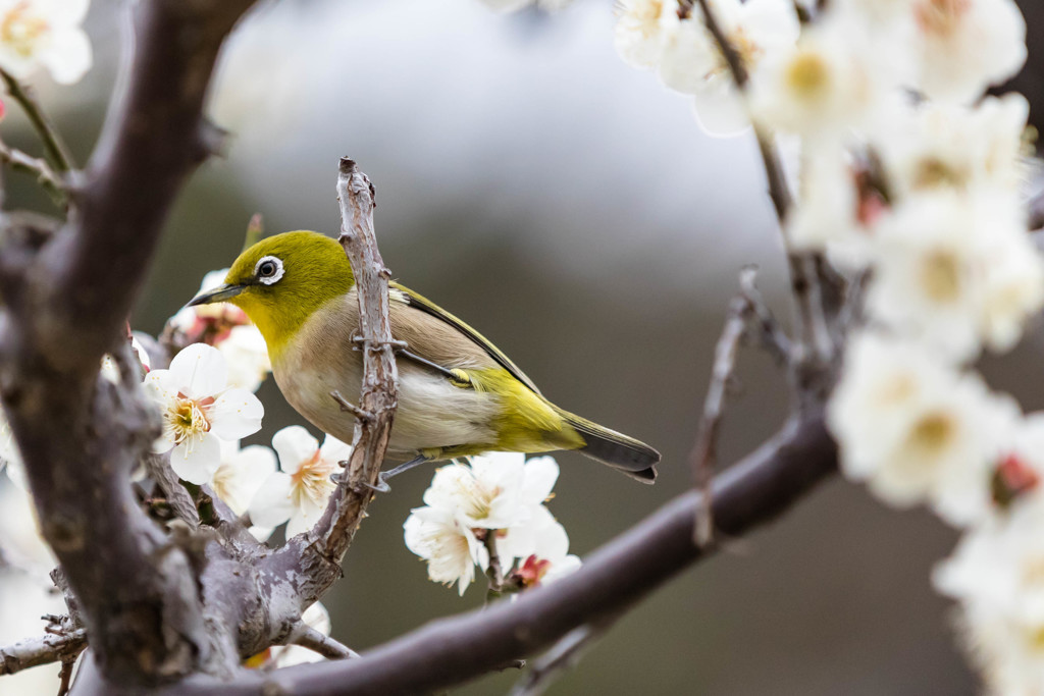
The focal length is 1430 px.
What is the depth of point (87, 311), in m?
0.222
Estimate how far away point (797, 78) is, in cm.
20.9
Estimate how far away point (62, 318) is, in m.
0.221
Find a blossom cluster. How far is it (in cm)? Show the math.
Position in the image: (490, 523)
Edges: (407, 521), (564, 529)
Size in the image = √((564 − 407)² + (529 − 521)²) = 157 px
Physical size ≈ 3.5 cm
Depth = focal length × physical size ÷ size in the image = 1430 × 3.5 ÷ 157 = 31.9 cm
